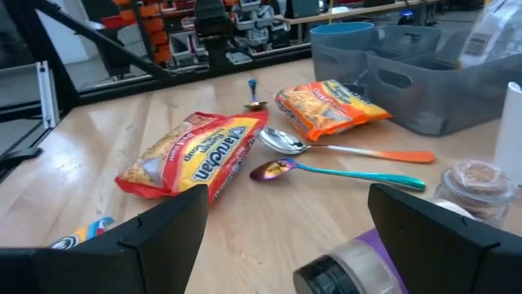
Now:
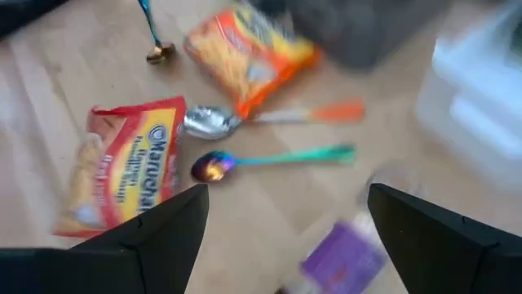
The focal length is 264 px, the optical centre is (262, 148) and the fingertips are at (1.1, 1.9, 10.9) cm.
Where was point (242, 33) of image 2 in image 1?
[326, 93]
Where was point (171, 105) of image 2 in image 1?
[256, 117]
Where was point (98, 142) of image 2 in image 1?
[188, 127]
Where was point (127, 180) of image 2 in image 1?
[199, 148]
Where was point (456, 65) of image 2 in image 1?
out of view
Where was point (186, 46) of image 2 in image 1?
[278, 95]
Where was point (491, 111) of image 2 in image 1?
out of view
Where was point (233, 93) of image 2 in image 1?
[308, 124]
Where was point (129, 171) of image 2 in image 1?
[203, 144]
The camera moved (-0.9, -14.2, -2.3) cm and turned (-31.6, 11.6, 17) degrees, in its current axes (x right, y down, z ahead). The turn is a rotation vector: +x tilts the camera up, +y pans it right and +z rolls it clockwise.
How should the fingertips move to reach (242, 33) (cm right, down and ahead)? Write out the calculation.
Same point in image 1: (326, 93)
Lens distortion: small
Without the rotation = (326, 93) rotated by (31.6, -11.6, -17) degrees = (232, -111)
Disparity in y = -111 − 33 = -144 px
Pixels from centre = -111 − 148 = -259 px
Depth = (focal length × move down − pixels from centre × move ahead) ÷ disparity = (264 × (-14.2) − (-259) × (-2.3)) ÷ (-144) = (-3748.8 − 595.7) ÷ (-144) = -4344.5 ÷ (-144) = 30.2 cm
Right of the camera = (x − centre x) × depth ÷ focal length = (242 − 262) × 30.2 ÷ 264 = -2.3 cm
Down from the camera = (y − centre y) × depth ÷ focal length = (33 − 148) × 30.2 ÷ 264 = -13.2 cm
From the fingertips = (right, down, depth) − fingertips = (-2.3, -13.2, 30.2) − (1.1, 1.9, 10.9) = (-3.4, -15.1, 19.3) cm
Between the fingers? no
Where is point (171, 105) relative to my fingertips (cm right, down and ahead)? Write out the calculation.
Same point in image 1: (256, 117)
Lens distortion: small
Without the rotation = (256, 117) rotated by (31.6, -11.6, -17) degrees = (154, -49)
Disparity in y = -49 − 105 = -154 px
Pixels from centre = -49 − 148 = -197 px
Depth = (focal length × move down − pixels from centre × move ahead) ÷ disparity = (264 × (-14.2) − (-197) × (-2.3)) ÷ (-154) = (-3748.8 − 453.1) ÷ (-154) = -4201.9 ÷ (-154) = 27.3 cm
Right of the camera = (x − centre x) × depth ÷ focal length = (171 − 262) × 27.3 ÷ 264 = -9.4 cm
Down from the camera = (y − centre y) × depth ÷ focal length = (105 − 148) × 27.3 ÷ 264 = -4.4 cm
From the fingertips = (right, down, depth) − fingertips = (-9.4, -4.4, 27.3) − (1.1, 1.9, 10.9) = (-10.5, -6.3, 16.4) cm
Between the fingers? no
